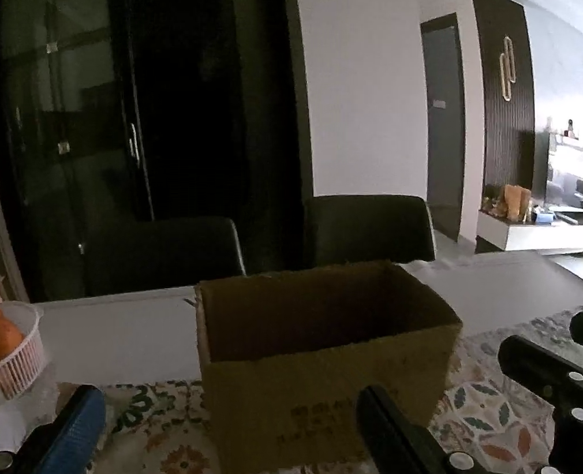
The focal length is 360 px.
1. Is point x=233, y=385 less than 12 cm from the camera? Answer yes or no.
no
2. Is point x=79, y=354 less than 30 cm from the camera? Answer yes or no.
no
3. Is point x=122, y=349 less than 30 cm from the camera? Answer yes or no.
no
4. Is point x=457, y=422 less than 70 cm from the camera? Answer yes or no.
yes
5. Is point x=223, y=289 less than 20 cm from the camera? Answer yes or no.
no
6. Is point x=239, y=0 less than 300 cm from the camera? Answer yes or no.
yes
